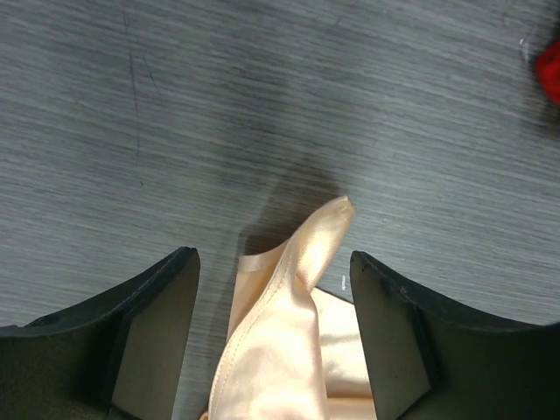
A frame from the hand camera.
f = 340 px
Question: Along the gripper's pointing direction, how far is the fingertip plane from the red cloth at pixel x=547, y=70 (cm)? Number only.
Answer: 5.9

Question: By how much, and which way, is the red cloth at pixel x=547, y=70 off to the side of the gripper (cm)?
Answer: right 11.9

